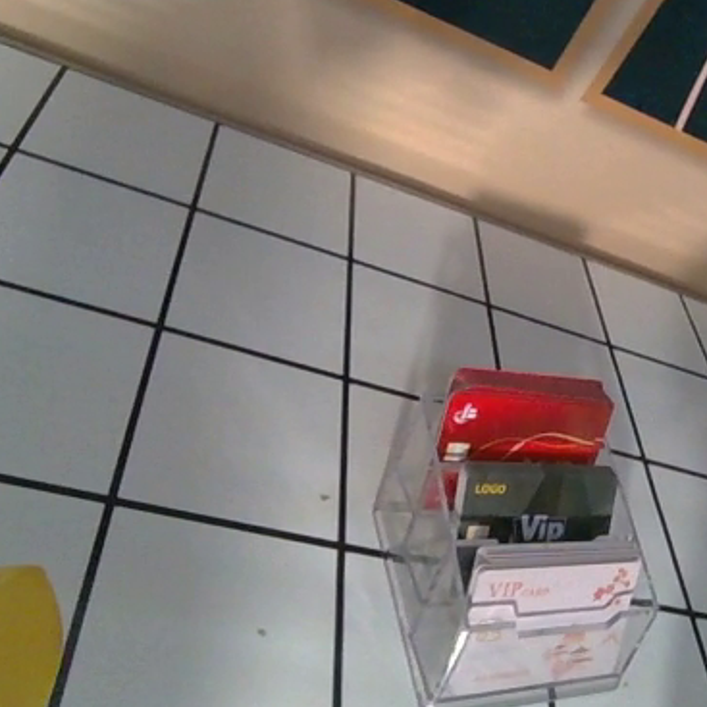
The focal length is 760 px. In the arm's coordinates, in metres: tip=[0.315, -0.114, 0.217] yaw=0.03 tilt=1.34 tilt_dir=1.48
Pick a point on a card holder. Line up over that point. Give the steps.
Card holder: at (509, 625)
Going straight down, the gripper lands: below the image
Gap right in the image ~ 0.115 m
Gap up in the image ~ 0.100 m
Image right, in the arm's axes = (cos(yaw), sin(yaw)) = (cos(0.03), sin(0.03)) = (1.000, 0.030)
Image up, in the arm's axes = (-sin(yaw), cos(yaw)) = (-0.030, 1.000)
Move = gap right * image right + gap up * image up = 0.115 * (1.000, 0.030) + 0.100 * (-0.030, 1.000) = (0.112, 0.103) m
Goal = tip + move = (0.315, -0.114) + (0.112, 0.103) = (0.427, -0.011) m
Distance to move = sqrt(0.112**2 + 0.103**2) = 0.152 m
Lined up before moving (within 0.02 m)? 0.152 >= 0.02, so no
